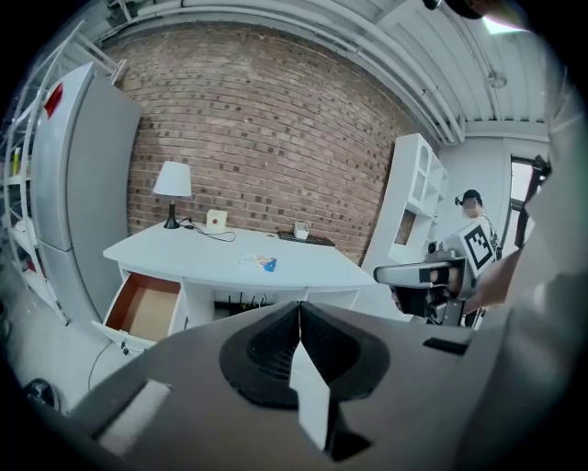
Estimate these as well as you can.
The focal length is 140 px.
| point (256, 247) vs point (367, 227) farther | Point (367, 227). |
| point (360, 174) distance to camera | 1.13m. |
| point (303, 287) or point (207, 204) farther away | Point (207, 204). |
| camera depth of point (375, 220) | 1.34m. |
